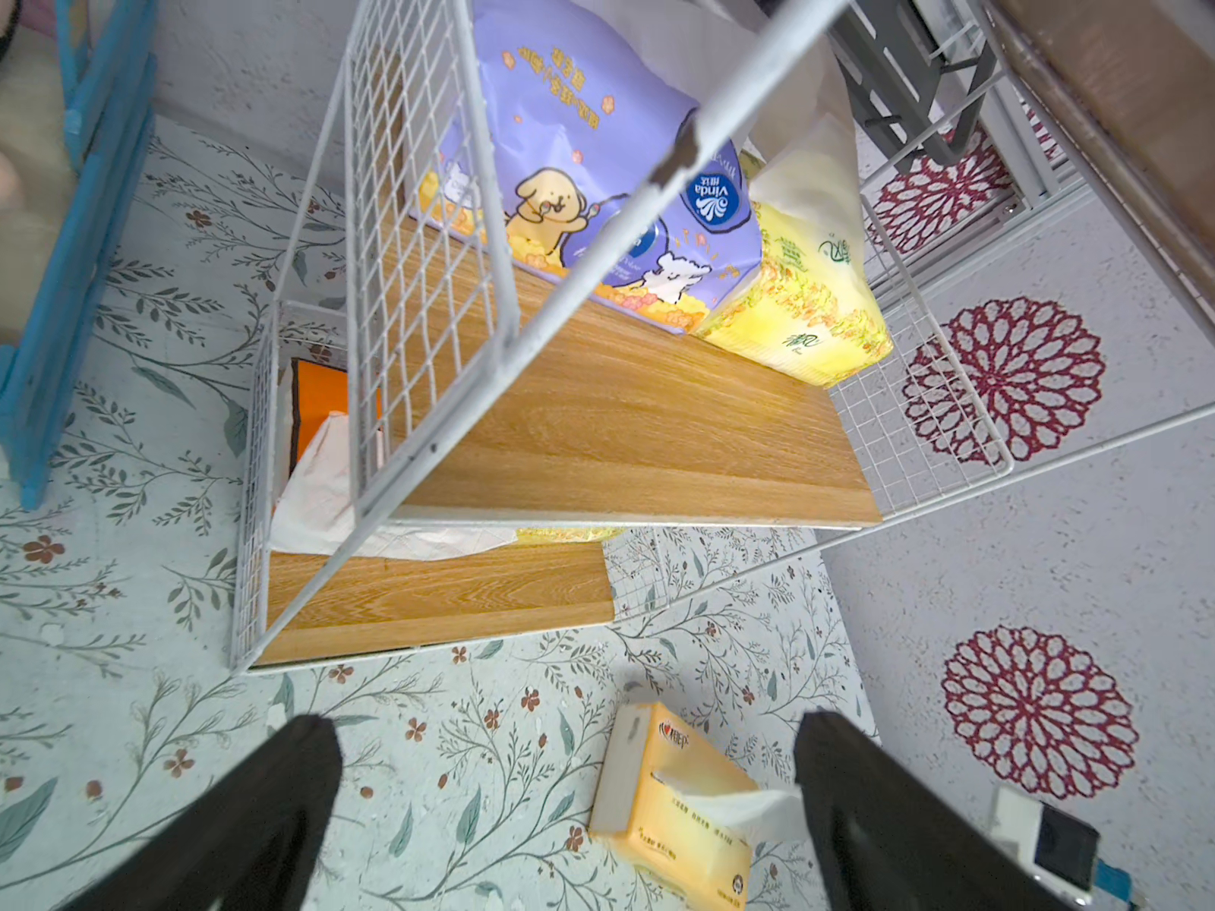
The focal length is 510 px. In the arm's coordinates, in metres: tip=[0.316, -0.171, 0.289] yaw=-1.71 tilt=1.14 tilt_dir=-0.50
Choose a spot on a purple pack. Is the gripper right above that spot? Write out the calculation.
Purple pack: pixel (588, 118)
Where the gripper would land: (279, 769)
Gap right in the picture ≈ -0.010 m (measured parallel to the ground, though from here the point appears right of the landing spot)
Gap up in the picture ≈ 0.162 m
Picture right, in the arm's axes = (cos(yaw), sin(yaw)) = (cos(-1.71), sin(-1.71)) = (-0.139, -0.990)
Picture up, in the arm's axes = (-sin(yaw), cos(yaw)) = (0.990, -0.139)
Move = gap right * picture right + gap up * picture up = -0.010 * (-0.139, -0.990) + 0.162 * (0.990, -0.139) = (0.162, -0.013) m
Target = tip + move = (0.316, -0.171) + (0.162, -0.013) = (0.478, -0.184) m
Distance to move = sqrt(0.162^2 + (-0.013)^2) = 0.163 m
Lined up (within 0.02 m)? 0.163 >= 0.02, so no
